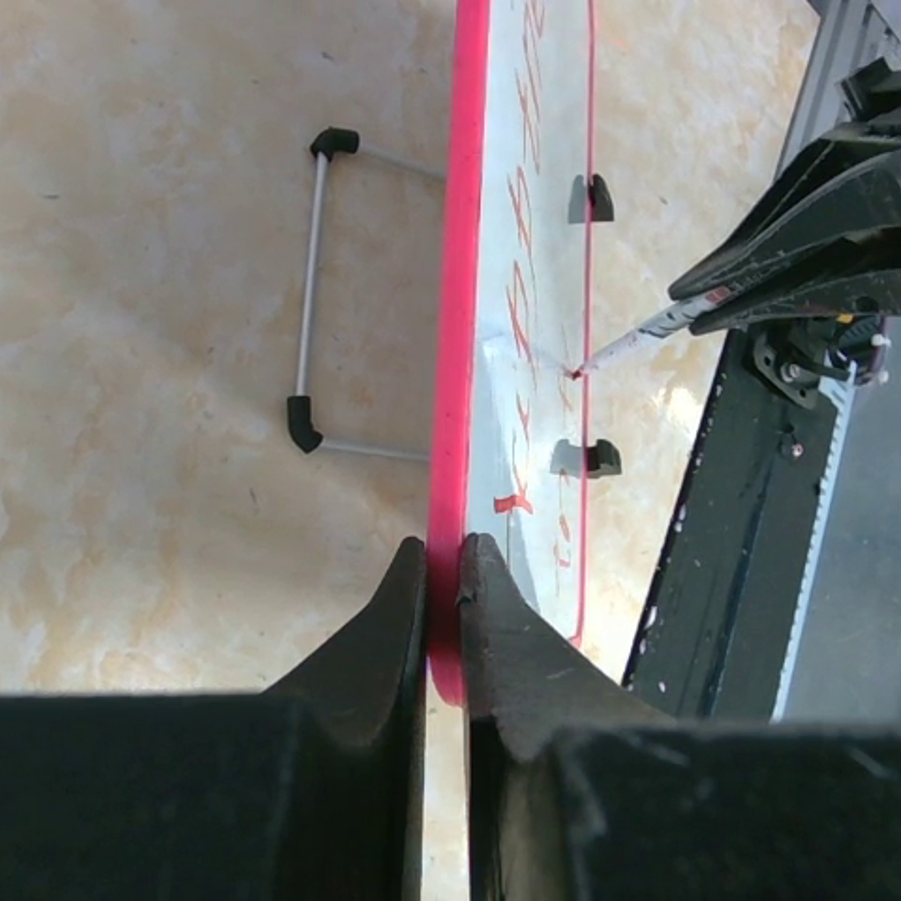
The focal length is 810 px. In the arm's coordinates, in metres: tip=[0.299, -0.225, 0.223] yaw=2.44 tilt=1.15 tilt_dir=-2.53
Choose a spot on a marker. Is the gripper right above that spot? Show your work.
Marker: at (682, 314)
Where the gripper would land: (187, 590)
Gap right in the picture ≈ 0.158 m
Gap up in the picture ≈ 0.110 m
Picture right, in the arm's axes = (cos(yaw), sin(yaw)) = (cos(2.44), sin(2.44)) = (-0.764, 0.645)
Picture up, in the arm's axes = (-sin(yaw), cos(yaw)) = (-0.645, -0.764)
Move = gap right * picture right + gap up * picture up = 0.158 * (-0.764, 0.645) + 0.110 * (-0.645, -0.764) = (-0.192, 0.018) m
New position = tip + move = (0.299, -0.225) + (-0.192, 0.018) = (0.107, -0.207) m
Distance to move = sqrt((-0.192)^2 + 0.018^2) = 0.193 m
Lined up (within 0.02 m)? 0.193 >= 0.02, so no
